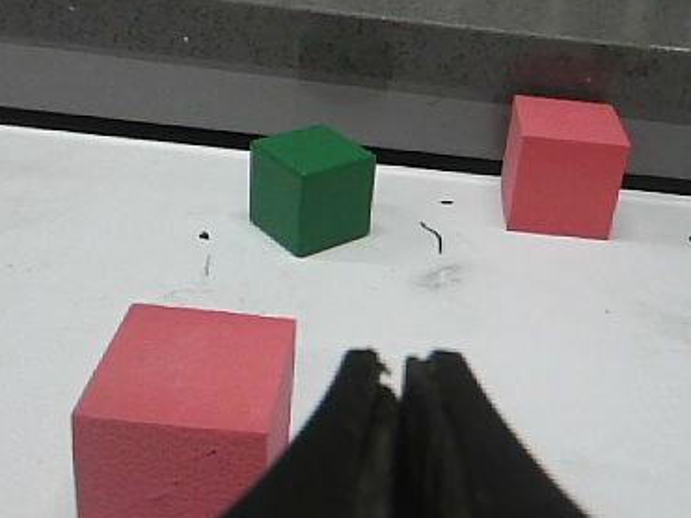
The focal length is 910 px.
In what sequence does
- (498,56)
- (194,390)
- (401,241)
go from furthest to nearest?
(498,56), (401,241), (194,390)

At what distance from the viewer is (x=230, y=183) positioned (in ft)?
1.773

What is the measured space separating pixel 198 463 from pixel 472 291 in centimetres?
21.1

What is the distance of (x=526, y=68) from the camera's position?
53.8cm

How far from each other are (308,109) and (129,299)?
0.190 meters

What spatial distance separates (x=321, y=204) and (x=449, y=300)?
0.082 meters

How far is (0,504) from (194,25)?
31.4cm

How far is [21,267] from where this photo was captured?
0.453m

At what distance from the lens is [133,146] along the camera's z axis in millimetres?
573

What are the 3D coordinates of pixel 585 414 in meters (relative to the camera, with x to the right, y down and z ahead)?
(0.102, 0.066, 0.385)

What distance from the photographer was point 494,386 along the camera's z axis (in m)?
0.398

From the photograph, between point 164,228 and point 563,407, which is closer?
point 563,407

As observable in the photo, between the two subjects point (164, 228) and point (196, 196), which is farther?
point (196, 196)

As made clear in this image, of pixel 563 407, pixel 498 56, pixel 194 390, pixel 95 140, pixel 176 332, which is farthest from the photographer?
pixel 95 140

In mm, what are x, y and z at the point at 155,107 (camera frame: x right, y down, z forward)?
(-119, -96, 581)

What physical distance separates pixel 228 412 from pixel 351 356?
6.74 inches

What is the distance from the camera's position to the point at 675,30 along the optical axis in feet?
1.826

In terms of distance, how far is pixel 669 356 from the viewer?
0.426 m

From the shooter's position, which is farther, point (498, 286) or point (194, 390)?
point (498, 286)

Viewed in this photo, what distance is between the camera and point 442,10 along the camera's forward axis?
0.555 m

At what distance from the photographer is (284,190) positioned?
0.468 metres

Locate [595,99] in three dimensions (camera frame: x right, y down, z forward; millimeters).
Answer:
(152, -97, 544)

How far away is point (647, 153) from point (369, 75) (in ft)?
0.592
